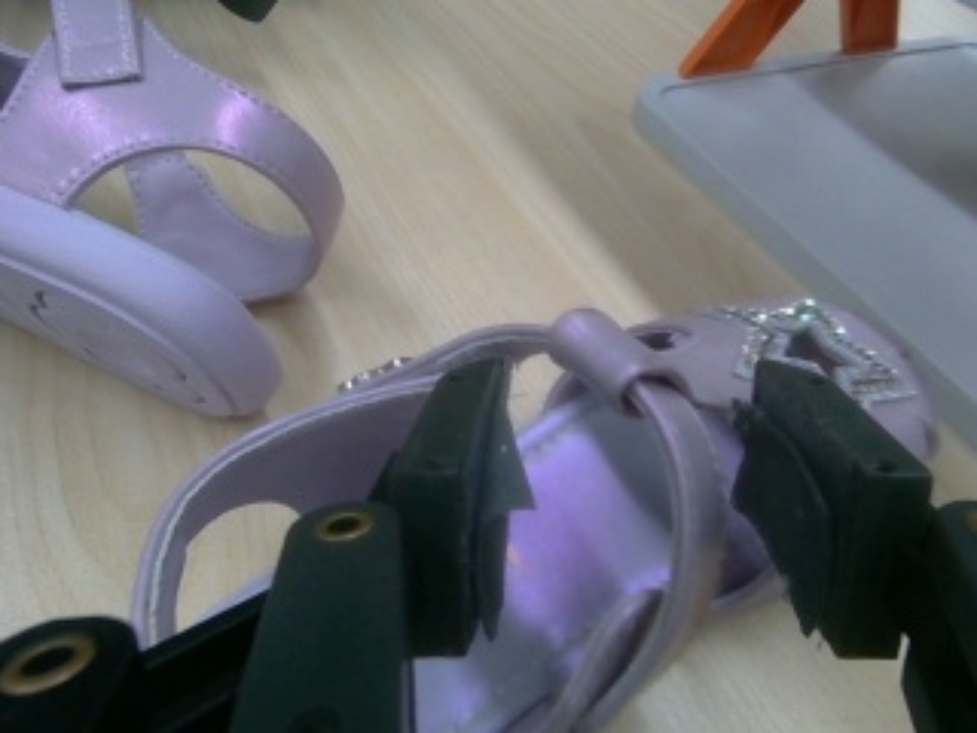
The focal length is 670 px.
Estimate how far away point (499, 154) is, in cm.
24.9
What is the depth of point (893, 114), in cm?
30.6
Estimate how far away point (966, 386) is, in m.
0.194
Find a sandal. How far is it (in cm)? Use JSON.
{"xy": [74, 111], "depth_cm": 12.3}
